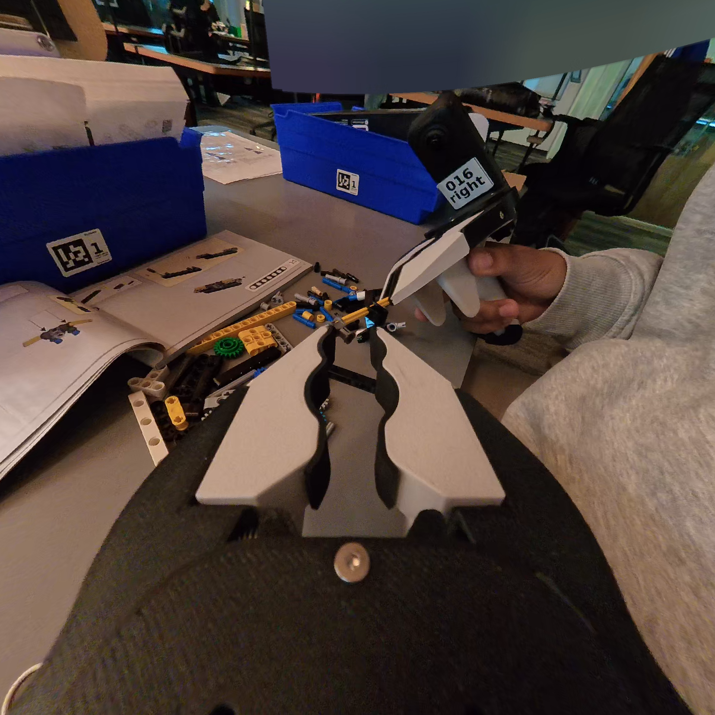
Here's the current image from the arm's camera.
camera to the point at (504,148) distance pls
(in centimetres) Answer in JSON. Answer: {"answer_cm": 458.6}
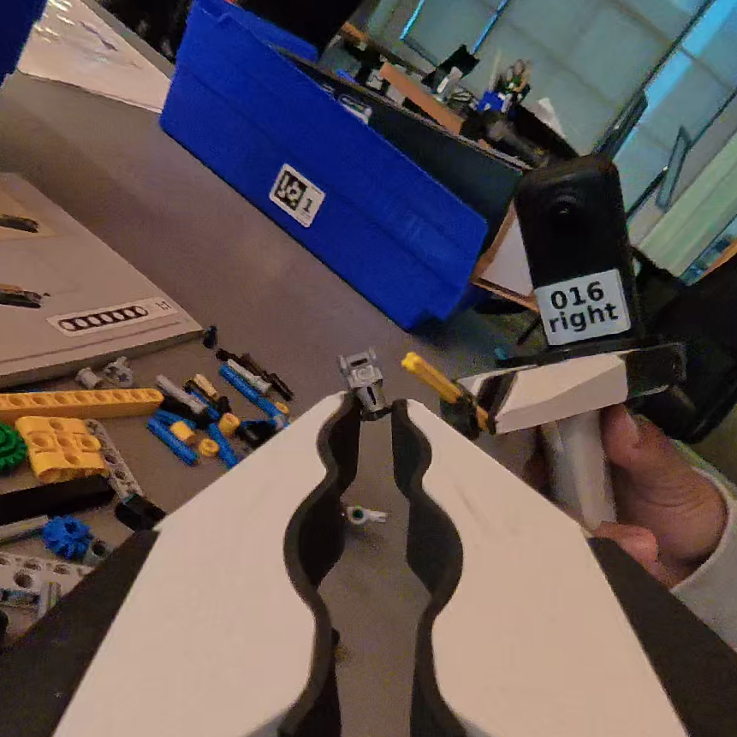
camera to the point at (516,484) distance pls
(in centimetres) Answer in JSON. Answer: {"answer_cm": 10.3}
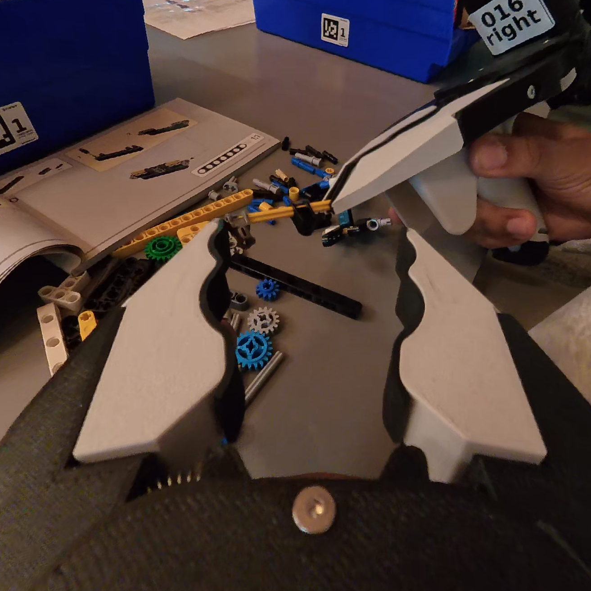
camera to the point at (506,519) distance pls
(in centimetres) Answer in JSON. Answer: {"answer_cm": 5.0}
